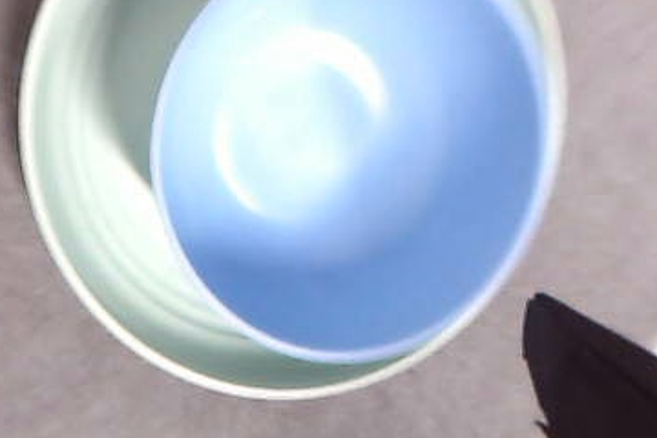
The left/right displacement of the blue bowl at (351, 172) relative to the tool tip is 5 centimetres to the right.
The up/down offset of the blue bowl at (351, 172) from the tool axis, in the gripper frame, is 6 centimetres down.
